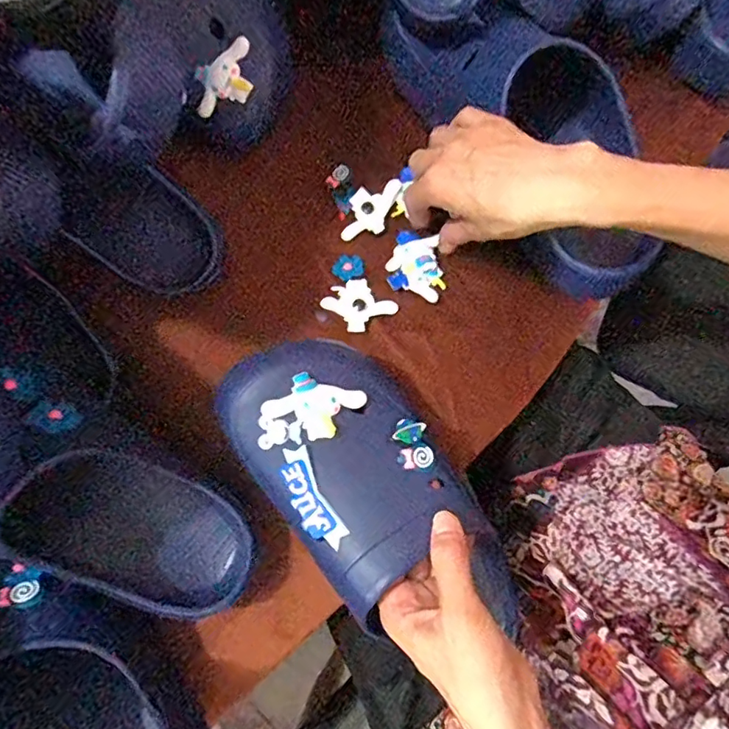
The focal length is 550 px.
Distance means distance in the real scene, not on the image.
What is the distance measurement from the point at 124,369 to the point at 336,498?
0.620 ft

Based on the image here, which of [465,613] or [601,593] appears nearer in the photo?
[465,613]

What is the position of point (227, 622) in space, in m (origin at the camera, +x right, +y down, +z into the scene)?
(-0.101, 0.190, 0.403)

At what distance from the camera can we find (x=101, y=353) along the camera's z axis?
39.0 centimetres

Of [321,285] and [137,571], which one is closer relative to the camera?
[137,571]

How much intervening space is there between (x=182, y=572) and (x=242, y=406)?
12.4cm

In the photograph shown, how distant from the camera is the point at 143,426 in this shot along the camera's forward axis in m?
0.391

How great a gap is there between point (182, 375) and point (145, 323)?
1.89 inches

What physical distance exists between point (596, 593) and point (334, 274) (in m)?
0.330

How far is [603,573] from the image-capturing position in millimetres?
441

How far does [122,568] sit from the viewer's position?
1.106ft

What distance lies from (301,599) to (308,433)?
0.630ft

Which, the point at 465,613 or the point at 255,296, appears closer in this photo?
the point at 465,613

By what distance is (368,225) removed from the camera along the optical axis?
0.454 meters

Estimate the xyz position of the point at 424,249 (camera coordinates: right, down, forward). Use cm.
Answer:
(4.8, -9.2, 44.0)

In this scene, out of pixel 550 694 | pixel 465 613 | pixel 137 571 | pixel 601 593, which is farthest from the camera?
pixel 601 593

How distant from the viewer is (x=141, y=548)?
35.1 centimetres

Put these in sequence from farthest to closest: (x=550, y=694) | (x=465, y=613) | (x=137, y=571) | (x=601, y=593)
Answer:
(x=601, y=593), (x=550, y=694), (x=137, y=571), (x=465, y=613)

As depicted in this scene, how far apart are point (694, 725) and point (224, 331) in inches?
15.62

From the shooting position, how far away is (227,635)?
39.9 centimetres

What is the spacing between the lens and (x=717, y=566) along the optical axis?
1.312 ft

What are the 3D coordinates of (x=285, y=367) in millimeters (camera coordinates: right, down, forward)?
(-49, 2, 335)

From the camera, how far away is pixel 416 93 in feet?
1.461
